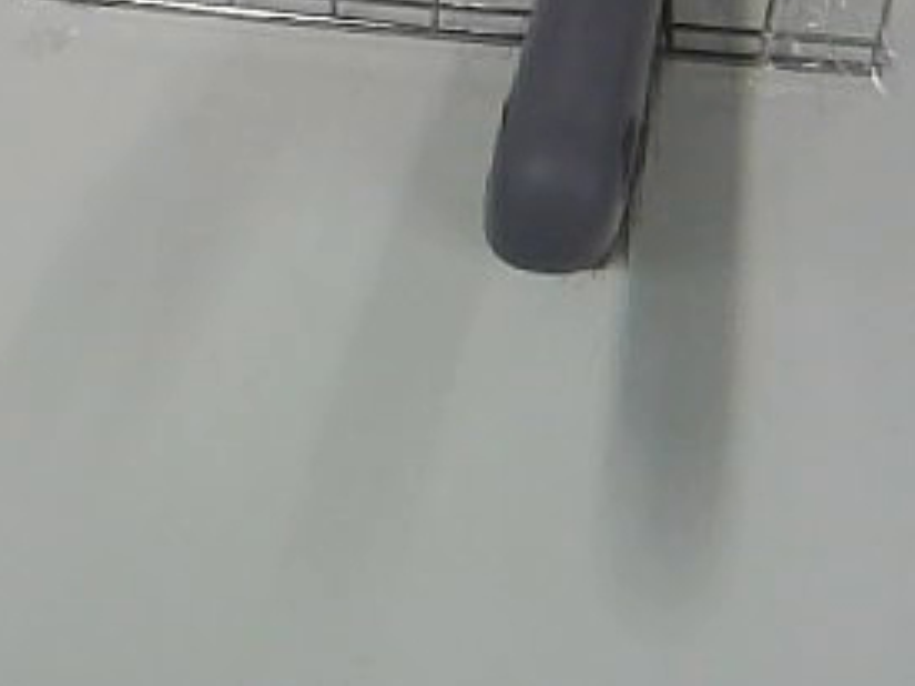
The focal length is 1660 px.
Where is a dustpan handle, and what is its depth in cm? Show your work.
Location: (567, 141)
Opposite edges: (531, 21), (655, 43)
Apparent size = √((655 - 531)² + (43 - 21)²) = 126 px
Real size ≈ 2.7 cm
Depth = focal length × real size / apparent size = 1660 × 2.7 / 126 = 35.6 cm
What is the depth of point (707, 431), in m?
0.45
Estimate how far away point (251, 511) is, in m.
0.44
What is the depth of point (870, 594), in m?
0.42
